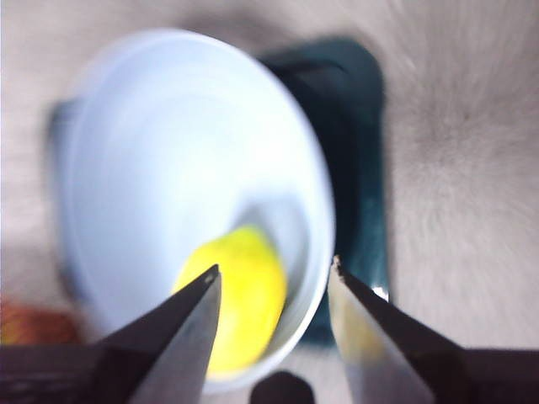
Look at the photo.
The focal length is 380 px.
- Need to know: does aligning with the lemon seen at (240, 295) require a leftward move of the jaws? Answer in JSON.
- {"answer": true}
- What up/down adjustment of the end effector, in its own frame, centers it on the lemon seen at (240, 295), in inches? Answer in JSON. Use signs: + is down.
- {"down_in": 1.2}
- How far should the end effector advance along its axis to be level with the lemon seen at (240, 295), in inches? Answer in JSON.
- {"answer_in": 1.6}
